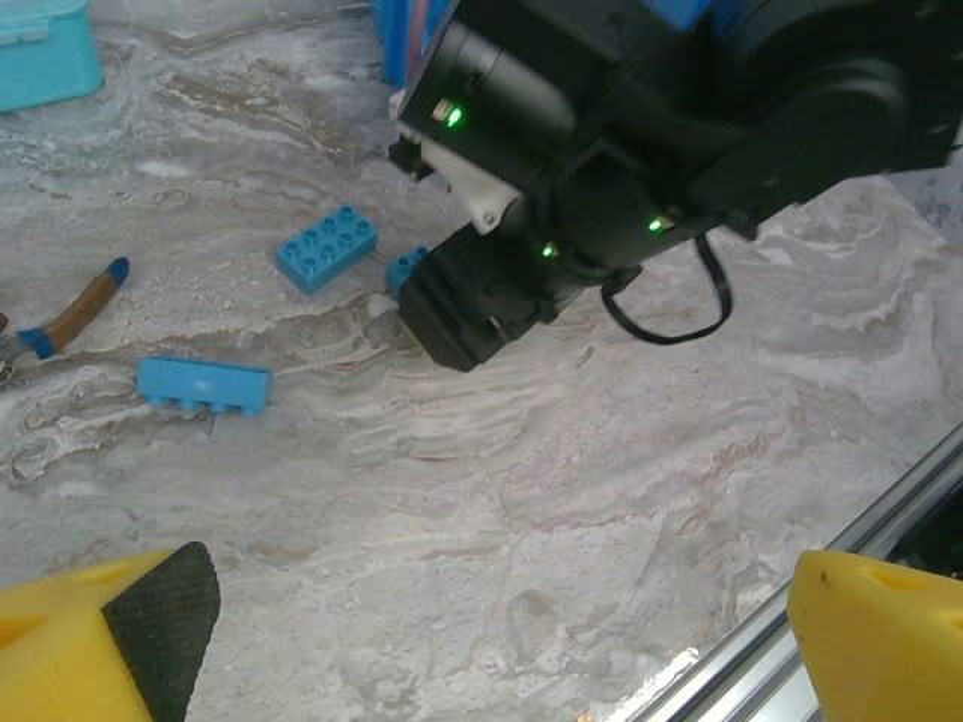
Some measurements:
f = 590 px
(1) how much further does the gripper need to advance to be level with the long light blue studded brick located at (x=322, y=251)
(A) 0.30 m
(B) 0.14 m
Solution: (A)
(2) Does the end effector have to travel left to line up with the long light blue studded brick located at (x=322, y=251)?
(A) Yes
(B) No
Solution: (A)
